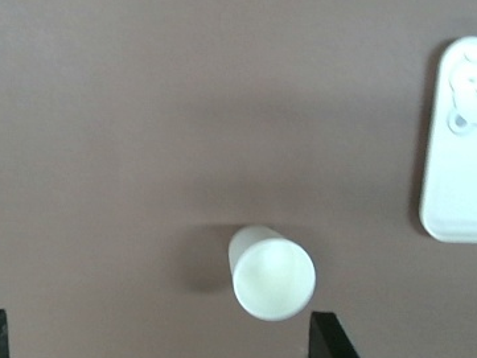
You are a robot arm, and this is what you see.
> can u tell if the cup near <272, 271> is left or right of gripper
Right, that's it.
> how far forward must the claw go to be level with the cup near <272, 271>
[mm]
It's 304 millimeters.
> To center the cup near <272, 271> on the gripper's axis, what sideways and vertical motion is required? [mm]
Move 86 millimeters to the right and 81 millimeters down.
